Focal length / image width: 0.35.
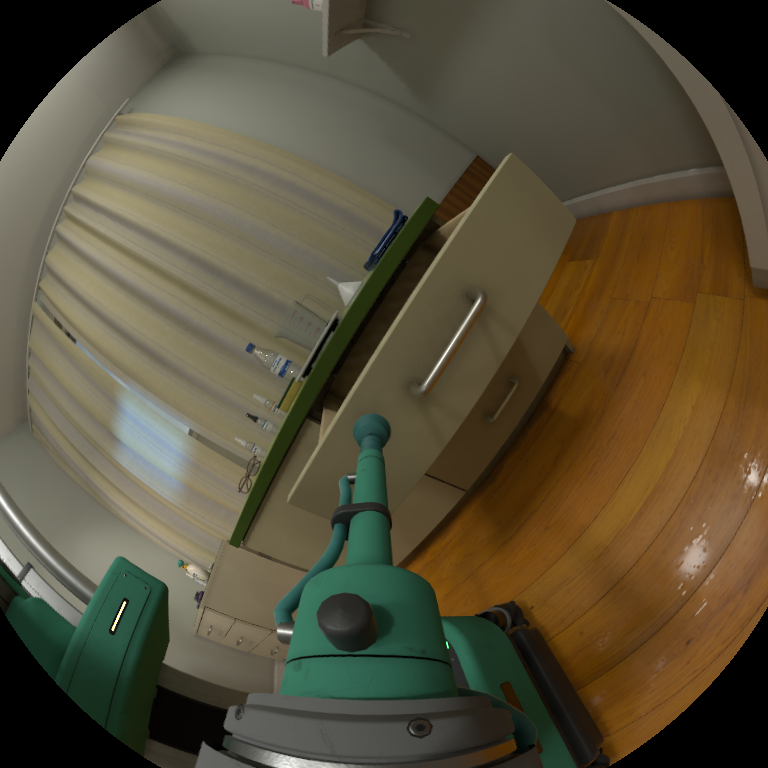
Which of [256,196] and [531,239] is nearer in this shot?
[531,239]

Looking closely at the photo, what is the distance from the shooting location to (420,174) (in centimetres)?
85.7

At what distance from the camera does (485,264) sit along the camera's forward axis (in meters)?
0.243

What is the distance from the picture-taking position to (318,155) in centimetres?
77.2

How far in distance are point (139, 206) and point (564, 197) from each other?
1848 millimetres

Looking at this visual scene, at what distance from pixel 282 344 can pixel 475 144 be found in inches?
46.80

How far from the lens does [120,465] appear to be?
34.67 inches

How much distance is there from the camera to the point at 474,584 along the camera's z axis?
52.6cm

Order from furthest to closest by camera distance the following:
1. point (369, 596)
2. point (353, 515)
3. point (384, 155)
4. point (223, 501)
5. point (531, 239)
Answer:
point (223, 501)
point (384, 155)
point (531, 239)
point (353, 515)
point (369, 596)

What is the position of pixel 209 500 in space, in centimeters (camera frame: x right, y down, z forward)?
(-87.7, 58.6, 105.8)

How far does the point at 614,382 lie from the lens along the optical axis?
0.473 meters

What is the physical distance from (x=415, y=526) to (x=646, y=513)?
23.03 inches

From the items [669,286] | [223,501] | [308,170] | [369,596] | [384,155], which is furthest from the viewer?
[223,501]

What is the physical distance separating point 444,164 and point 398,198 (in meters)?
0.289

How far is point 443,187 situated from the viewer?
88.6 centimetres

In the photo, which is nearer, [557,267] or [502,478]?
[502,478]

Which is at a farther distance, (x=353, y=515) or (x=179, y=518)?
(x=179, y=518)

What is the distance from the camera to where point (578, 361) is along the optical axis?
0.606 meters

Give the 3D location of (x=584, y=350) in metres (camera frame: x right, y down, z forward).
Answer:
(0.561, -0.094, 0.599)

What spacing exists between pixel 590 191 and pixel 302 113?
1.225 m

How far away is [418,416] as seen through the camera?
0.912ft

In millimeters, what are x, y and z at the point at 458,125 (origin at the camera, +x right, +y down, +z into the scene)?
(312, -1082, 715)

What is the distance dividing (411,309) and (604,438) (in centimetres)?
53.9
